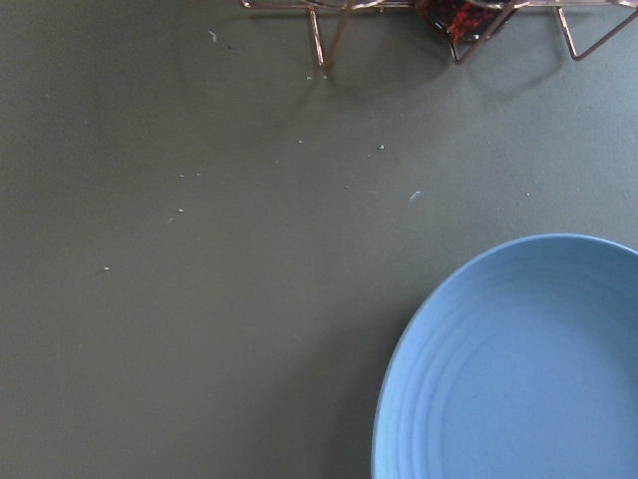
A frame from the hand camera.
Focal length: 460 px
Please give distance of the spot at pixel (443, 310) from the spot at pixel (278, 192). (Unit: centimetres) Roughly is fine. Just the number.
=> 11
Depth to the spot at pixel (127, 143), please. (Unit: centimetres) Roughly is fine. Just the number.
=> 25
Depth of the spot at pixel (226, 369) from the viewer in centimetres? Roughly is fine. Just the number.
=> 23
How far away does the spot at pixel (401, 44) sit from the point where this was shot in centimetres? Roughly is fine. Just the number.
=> 29
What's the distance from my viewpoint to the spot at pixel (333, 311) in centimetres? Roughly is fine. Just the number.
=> 25
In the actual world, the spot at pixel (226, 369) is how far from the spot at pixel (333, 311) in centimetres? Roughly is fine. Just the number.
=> 6
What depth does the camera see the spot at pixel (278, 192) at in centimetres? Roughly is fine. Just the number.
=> 26
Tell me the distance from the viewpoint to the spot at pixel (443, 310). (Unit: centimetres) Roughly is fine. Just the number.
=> 24
